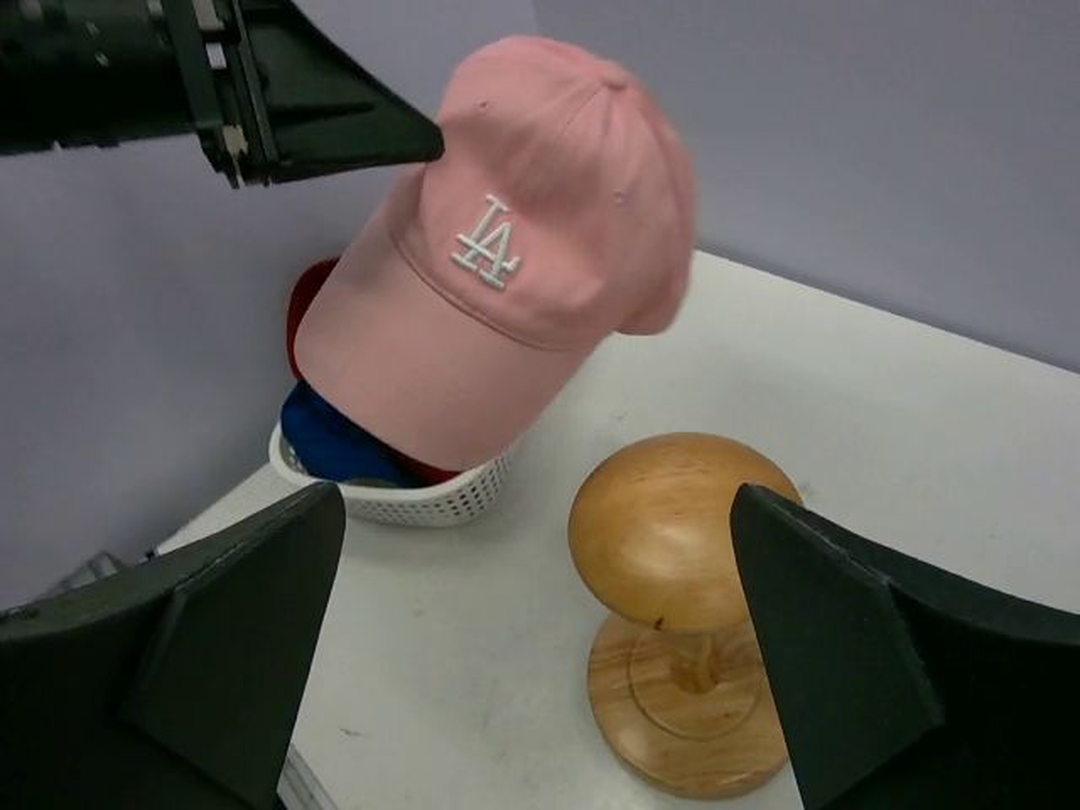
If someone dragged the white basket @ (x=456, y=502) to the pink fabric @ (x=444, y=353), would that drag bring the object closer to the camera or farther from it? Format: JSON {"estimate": "closer"}
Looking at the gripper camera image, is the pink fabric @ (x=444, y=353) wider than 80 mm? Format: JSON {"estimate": true}
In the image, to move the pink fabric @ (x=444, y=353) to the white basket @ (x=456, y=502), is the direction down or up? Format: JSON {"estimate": "down"}
